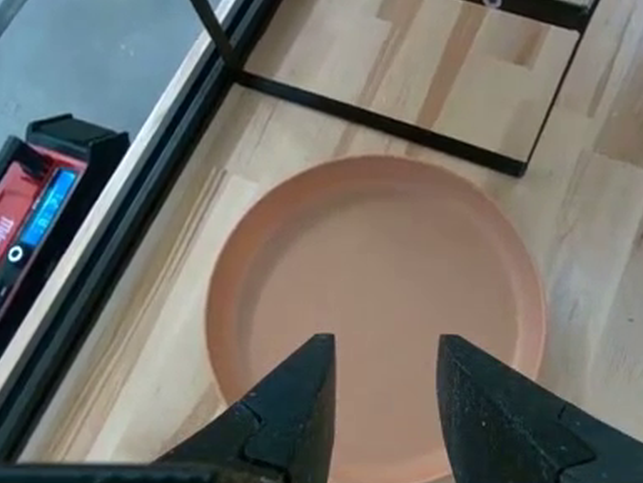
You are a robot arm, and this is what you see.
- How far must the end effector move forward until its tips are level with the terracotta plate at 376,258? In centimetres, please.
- 21.1 cm
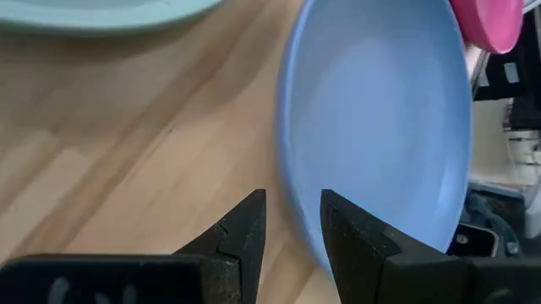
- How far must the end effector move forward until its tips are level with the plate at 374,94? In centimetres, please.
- 8.4 cm
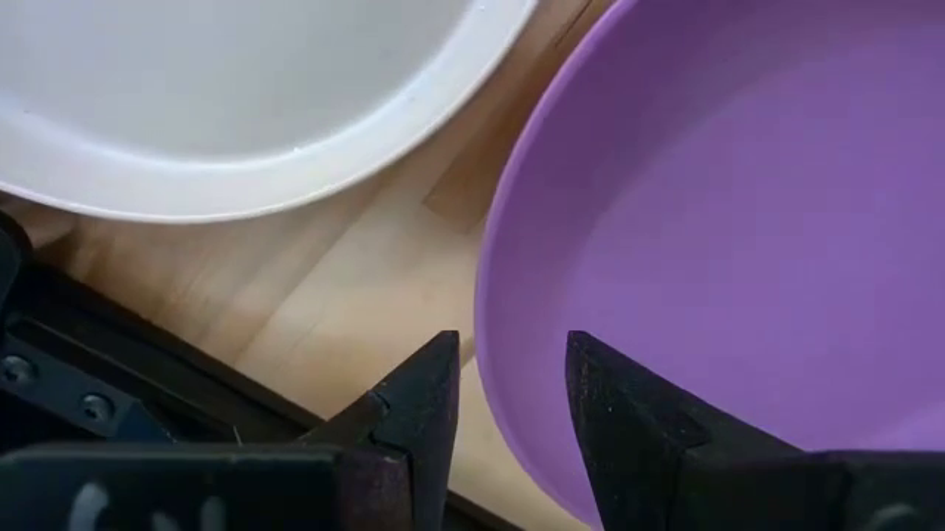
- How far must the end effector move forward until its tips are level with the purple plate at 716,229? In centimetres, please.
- 3.8 cm
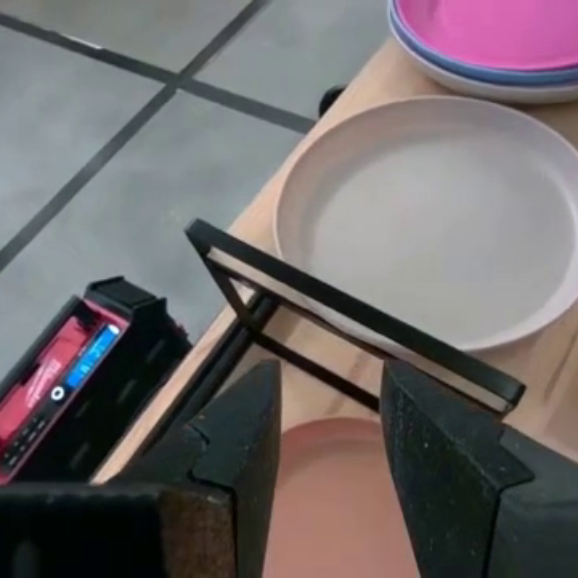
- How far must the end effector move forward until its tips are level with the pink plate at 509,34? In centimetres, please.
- 30.5 cm
